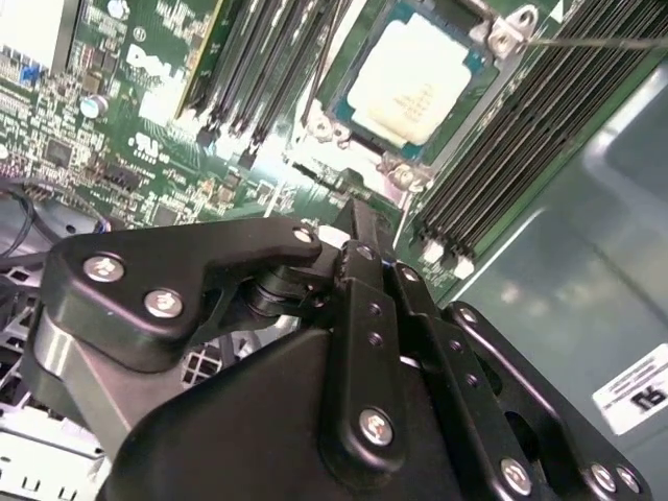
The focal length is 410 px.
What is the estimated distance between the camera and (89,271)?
2.62 inches

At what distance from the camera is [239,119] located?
0.633 ft

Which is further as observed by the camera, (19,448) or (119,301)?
(19,448)

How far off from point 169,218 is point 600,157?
0.221 m

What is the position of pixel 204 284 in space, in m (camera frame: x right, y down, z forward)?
(-0.025, 0.007, 0.079)

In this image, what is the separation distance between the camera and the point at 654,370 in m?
0.131

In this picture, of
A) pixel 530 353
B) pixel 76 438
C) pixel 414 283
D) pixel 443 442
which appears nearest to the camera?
pixel 443 442

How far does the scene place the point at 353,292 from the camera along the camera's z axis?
0.095 metres

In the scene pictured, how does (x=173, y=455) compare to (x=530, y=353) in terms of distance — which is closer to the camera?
(x=173, y=455)

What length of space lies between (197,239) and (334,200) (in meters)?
0.135

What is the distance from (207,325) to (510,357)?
7.8cm

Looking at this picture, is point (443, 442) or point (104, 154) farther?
point (104, 154)

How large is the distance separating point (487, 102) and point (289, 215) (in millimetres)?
112

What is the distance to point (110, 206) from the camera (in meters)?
0.222

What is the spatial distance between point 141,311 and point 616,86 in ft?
0.708

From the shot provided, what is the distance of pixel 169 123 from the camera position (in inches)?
7.80

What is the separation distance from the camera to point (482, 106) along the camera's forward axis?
7.51 inches

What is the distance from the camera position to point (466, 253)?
0.223 m

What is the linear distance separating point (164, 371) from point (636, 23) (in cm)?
21.8

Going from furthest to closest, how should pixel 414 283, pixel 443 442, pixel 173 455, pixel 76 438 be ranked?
pixel 76 438
pixel 414 283
pixel 443 442
pixel 173 455

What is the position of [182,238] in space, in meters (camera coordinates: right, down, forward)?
(-0.032, -0.002, 0.087)

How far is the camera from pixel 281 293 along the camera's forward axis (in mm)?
109

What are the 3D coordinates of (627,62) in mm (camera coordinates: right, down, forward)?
(130, -82, 179)
